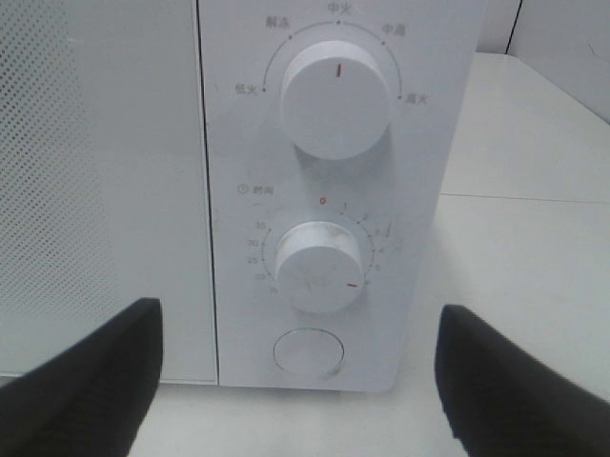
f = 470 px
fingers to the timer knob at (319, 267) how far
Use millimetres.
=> 72 mm away.
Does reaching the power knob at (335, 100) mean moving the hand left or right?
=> I'd say right.
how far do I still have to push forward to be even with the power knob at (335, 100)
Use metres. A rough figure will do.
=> About 0.06 m.
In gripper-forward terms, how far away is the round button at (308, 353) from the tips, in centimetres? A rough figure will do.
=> Something like 10 cm.
